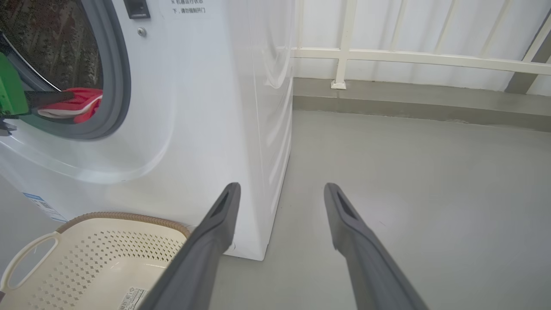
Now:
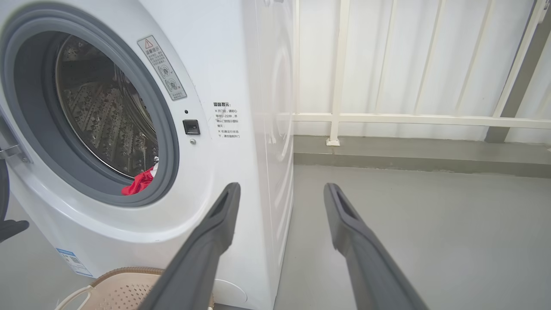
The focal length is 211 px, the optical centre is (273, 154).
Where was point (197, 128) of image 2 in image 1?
[145, 8]
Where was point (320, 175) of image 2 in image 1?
[321, 122]
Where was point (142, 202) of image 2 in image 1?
[96, 132]
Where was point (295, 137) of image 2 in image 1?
[295, 79]
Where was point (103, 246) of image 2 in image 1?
[67, 189]
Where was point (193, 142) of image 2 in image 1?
[142, 32]
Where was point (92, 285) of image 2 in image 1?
[58, 231]
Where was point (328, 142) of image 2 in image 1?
[333, 84]
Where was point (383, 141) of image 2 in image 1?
[394, 86]
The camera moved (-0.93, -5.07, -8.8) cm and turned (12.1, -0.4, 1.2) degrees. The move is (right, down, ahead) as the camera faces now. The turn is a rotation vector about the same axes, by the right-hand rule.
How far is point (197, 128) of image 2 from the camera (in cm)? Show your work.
Same point in image 1: (145, 8)
Lens distortion: too large to triangulate
Depth by eye: about 29.1 cm
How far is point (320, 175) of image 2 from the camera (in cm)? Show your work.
Same point in image 1: (321, 122)
Lens distortion: small
With the camera's turn undone = (321, 122) rotated by (-12.1, 0.4, -1.2) degrees = (322, 166)
Parallax in y = 166 - 175 = -9 px, too small to triangulate
Depth by eye: about 95.9 cm
